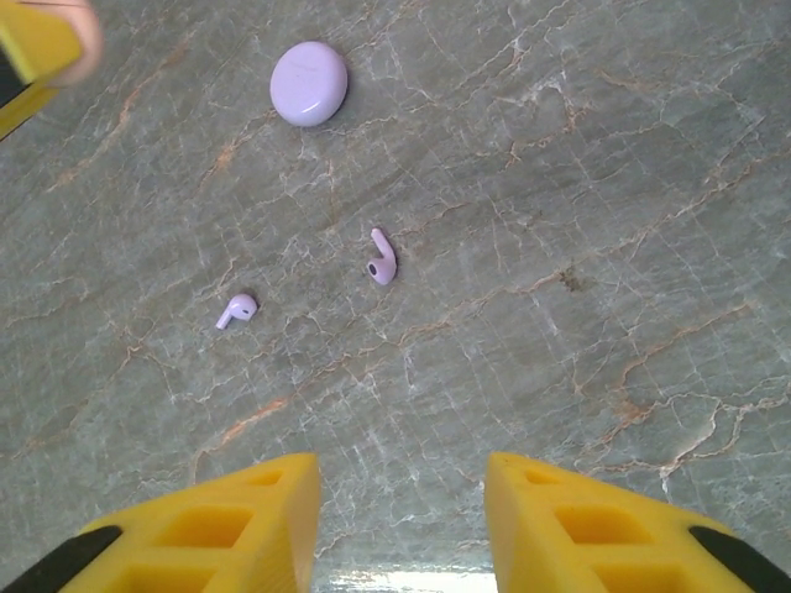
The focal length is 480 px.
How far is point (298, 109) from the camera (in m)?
0.28
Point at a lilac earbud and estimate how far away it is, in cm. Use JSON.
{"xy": [240, 308], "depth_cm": 29.3}
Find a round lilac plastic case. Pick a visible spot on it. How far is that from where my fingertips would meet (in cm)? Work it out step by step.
Where the fingertips would meet: pixel (402, 474), depth ≈ 9.3 cm
Round lilac plastic case: pixel (309, 83), depth ≈ 27.9 cm
Ahead = object depth - fingertip depth = 27.9 - 9.3 = 18.6 cm
Right of the fingertips ≈ -5.3 cm
Down from the fingertips ≈ -15.6 cm
Total distance = sqrt(ahead^2 + right^2 + down^2) = sqrt(18.6^2 + (-5.3)^2 + (-15.6)^2) = 24.8 cm
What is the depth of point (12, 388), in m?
0.39
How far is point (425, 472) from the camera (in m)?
0.25
